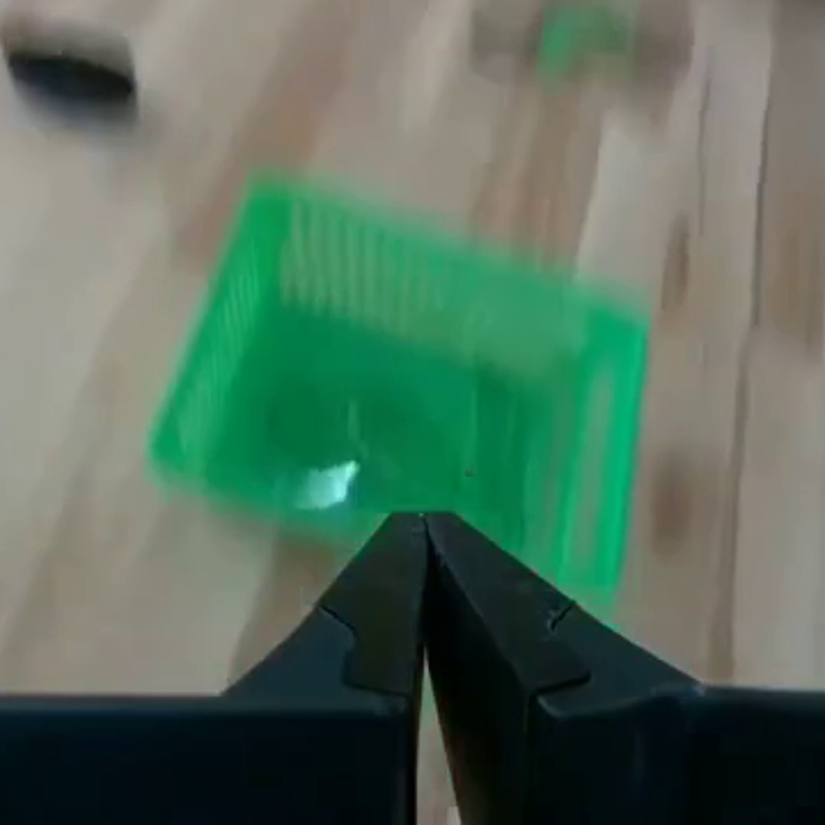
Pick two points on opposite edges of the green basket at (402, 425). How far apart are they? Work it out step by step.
Actual size ≈ 15.1 cm
Opposite edges: (197, 323), (635, 450)
Size in pixels = √((635 - 197)² + (450 - 323)²) = 456 px
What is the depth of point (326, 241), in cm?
27.0
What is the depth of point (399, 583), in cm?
8.0
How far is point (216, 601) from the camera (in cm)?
26.0
